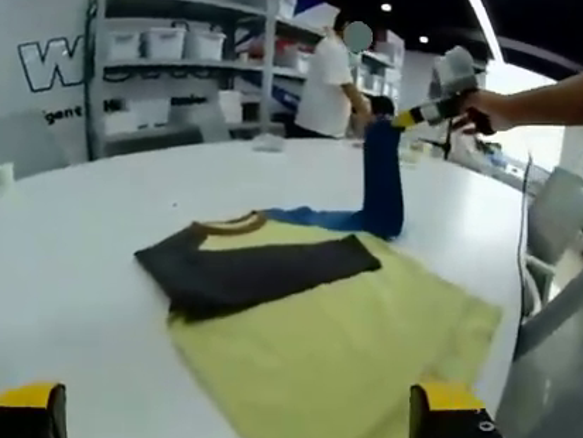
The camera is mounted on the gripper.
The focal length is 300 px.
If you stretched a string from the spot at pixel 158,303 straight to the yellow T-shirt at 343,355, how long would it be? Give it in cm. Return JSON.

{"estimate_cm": 20}

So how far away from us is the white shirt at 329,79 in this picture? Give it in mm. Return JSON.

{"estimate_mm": 1664}

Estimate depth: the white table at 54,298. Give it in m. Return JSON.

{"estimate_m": 0.26}

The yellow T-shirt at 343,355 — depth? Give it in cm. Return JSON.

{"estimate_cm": 26}

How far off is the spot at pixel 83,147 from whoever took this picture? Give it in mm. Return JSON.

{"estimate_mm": 2082}

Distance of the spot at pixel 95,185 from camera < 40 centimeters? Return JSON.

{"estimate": false}

